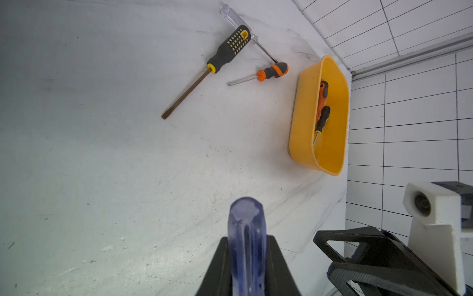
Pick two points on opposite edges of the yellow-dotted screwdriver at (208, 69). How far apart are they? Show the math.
Physical span ≈ 18.7 cm
Edge pixels: (161, 117), (249, 29)
Span in pixels = √((249 - 161)² + (117 - 29)²) = 124 px
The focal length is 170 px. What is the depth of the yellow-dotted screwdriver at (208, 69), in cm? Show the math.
Depth = focal length × physical span / span in pixels = 170 × 18.7 / 124 = 25.6 cm
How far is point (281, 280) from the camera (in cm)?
6.3
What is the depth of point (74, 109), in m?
0.159
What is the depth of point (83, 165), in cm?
16.2
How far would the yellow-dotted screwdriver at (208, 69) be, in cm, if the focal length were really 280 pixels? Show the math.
Depth = focal length × physical span / span in pixels = 280 × 18.7 / 124 = 42.2 cm
